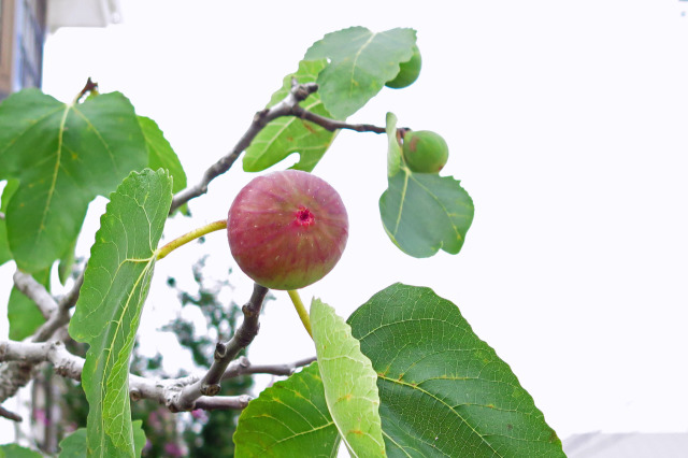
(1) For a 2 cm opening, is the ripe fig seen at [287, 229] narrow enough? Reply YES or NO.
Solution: NO
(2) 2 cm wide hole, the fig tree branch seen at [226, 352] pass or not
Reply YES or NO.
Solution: YES
